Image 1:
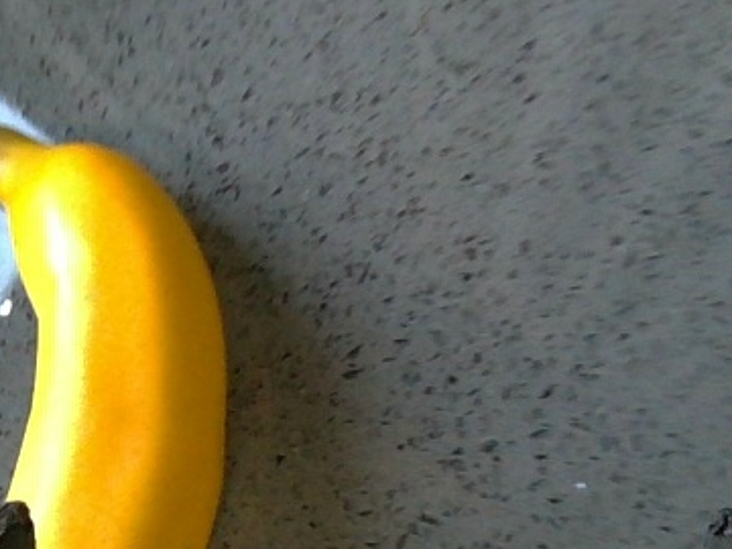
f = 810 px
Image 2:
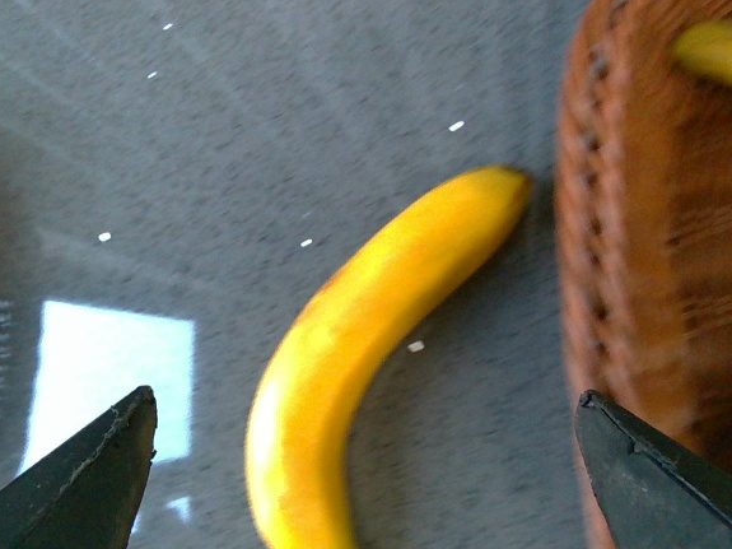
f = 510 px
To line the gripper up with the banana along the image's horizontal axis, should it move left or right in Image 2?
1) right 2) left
1)
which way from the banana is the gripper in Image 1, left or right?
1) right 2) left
1)
